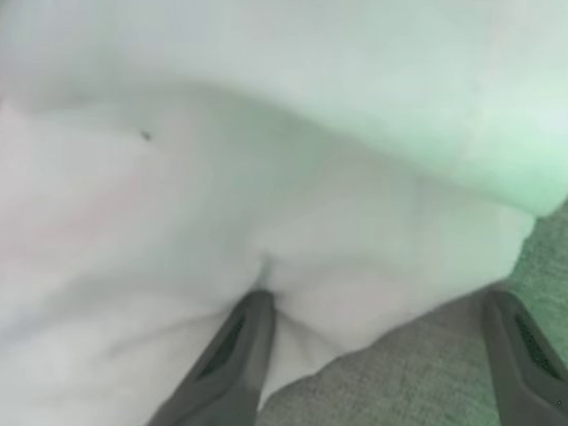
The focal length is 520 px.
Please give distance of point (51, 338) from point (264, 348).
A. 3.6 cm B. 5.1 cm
A. 3.6 cm
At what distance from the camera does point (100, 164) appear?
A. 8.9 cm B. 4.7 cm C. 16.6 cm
A. 8.9 cm
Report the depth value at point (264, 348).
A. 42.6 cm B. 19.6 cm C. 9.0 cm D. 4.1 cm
C. 9.0 cm
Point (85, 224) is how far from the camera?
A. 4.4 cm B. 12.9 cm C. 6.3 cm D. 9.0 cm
D. 9.0 cm
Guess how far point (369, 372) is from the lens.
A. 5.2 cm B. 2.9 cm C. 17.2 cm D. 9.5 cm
D. 9.5 cm
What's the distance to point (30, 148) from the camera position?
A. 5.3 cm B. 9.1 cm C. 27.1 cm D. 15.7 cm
B. 9.1 cm
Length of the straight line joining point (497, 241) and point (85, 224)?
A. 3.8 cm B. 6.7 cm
B. 6.7 cm
